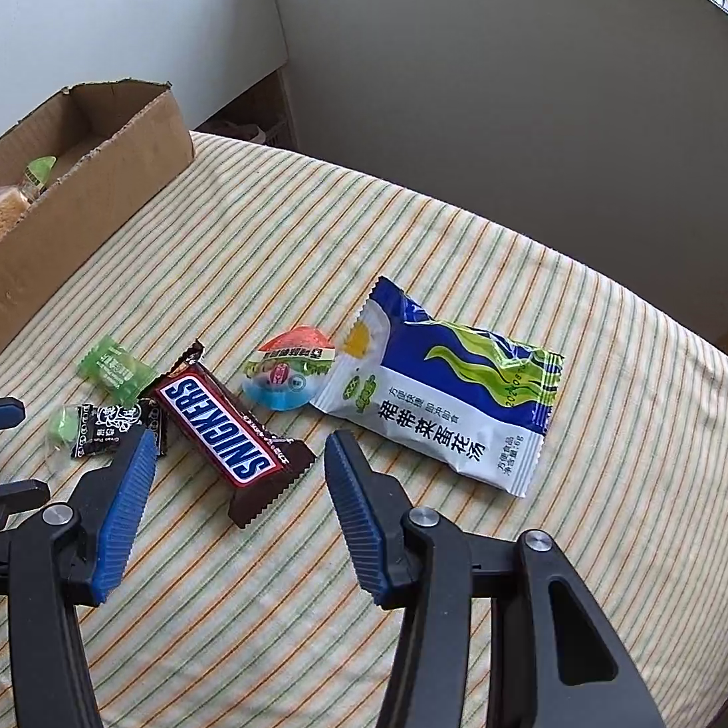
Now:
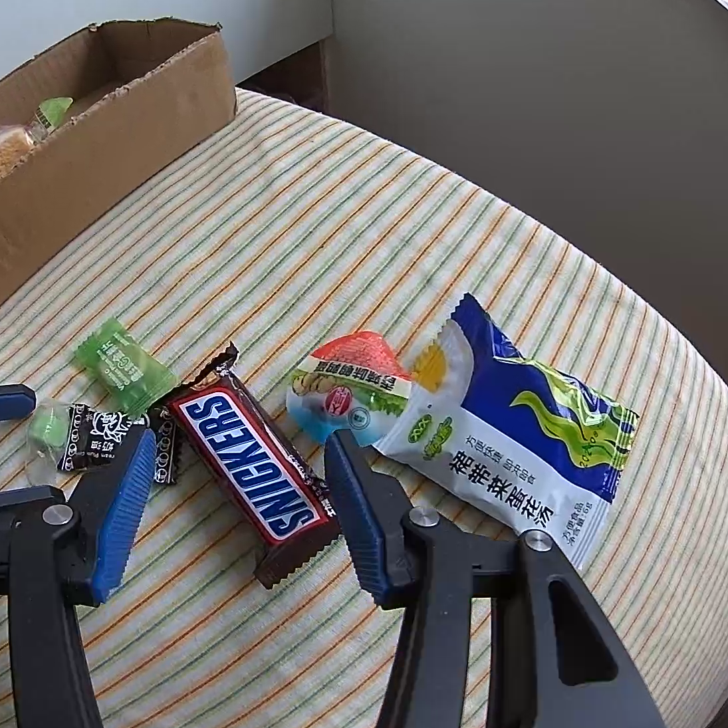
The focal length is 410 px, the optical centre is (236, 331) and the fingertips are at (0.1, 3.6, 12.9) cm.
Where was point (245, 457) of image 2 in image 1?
[211, 421]
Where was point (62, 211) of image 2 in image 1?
[58, 255]
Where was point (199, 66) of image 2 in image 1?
[158, 119]
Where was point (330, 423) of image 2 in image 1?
[275, 391]
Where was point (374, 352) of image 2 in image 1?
[307, 337]
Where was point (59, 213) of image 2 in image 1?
[56, 257]
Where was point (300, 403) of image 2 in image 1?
[252, 382]
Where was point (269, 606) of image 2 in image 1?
[246, 546]
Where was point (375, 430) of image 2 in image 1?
[311, 390]
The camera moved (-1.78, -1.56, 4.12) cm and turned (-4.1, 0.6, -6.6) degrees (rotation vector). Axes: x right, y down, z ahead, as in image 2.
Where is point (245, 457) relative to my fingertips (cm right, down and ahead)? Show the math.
In image 1: (211, 421)
Lens distortion: small
Corrected for the turn = (211, 421) rotated by (4.1, -0.6, 6.6) degrees = (199, 387)
Parallax in y = 387 − 457 = -70 px
Pixels from centre = 387 − 331 = 56 px
Depth = (focal length × move down − pixels from centre × move ahead) ÷ parallax = (410 × (-1.56) − 56 × 4.12) ÷ (-70) = (-639.6 − 230.72) ÷ (-70) = -870.32 ÷ (-70) = 12.4 cm
Right of the camera = (x − centre x) × depth ÷ focal length = (245 − 236) × 12.4 ÷ 410 = 0.3 cm
Down from the camera = (y − centre y) × depth ÷ focal length = (457 − 331) × 12.4 ÷ 410 = 3.8 cm
Offset = (right, down, depth) − fingertips = (0.3, 3.8, 12.4) − (0.1, 3.6, 12.9) = (0.2, 0.2, -0.5) cm
Between the fingers? yes
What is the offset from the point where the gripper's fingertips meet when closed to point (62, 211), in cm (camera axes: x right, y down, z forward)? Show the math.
In image 1: (58, 255)
Lens distortion: too large to triangulate
Depth ≈ 18.9 cm
Right of the camera ≈ -8.8 cm
Down from the camera ≈ -6.1 cm
Offset = (right, down, depth) − fingertips = (-8.8, -6.1, 18.9) − (0.1, 3.6, 12.9) = (-8.9, -9.7, 6.0) cm
Between the fingers? no
